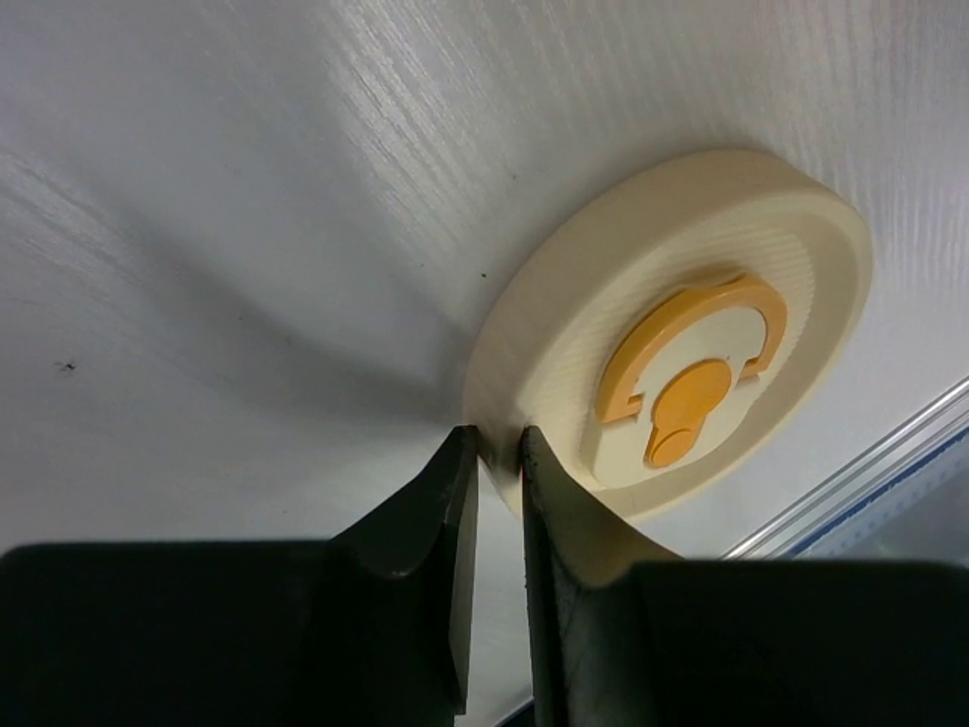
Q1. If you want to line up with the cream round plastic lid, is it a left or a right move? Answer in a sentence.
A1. In the photo, the cream round plastic lid is found to the right of the gripper.

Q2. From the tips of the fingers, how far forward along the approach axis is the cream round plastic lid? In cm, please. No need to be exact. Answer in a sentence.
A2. In the pointing direction, the distance still to close between the jaws and the cream round plastic lid is 1 cm.

